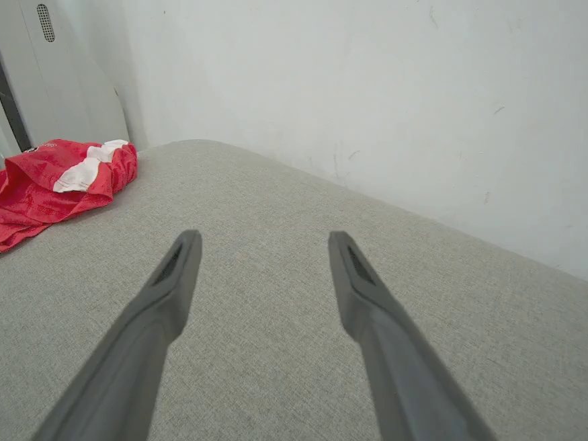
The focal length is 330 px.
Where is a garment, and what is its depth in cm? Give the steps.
Location: (64, 177)
Edges: (23, 153), (58, 222)
Apparent span = sqrt((58 - 23)**2 + (222 - 153)**2) = 77 px
Actual span ~ 9.1 cm
Distance from the camera = focal length * actual span / apparent span = 330 * 9.1 / 77 = 39.0 cm
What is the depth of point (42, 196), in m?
0.39
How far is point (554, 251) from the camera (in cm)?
46.1
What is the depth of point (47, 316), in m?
0.27
